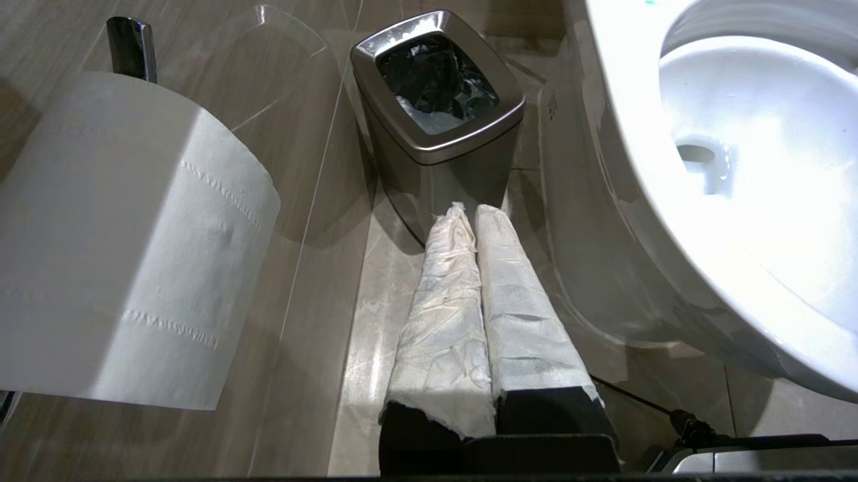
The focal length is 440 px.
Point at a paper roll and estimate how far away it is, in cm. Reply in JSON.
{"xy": [120, 241], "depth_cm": 12.6}
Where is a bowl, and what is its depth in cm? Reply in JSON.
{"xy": [629, 133], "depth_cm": 37.1}
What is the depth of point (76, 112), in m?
0.135
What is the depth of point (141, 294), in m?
0.126
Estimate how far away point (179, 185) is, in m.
0.140
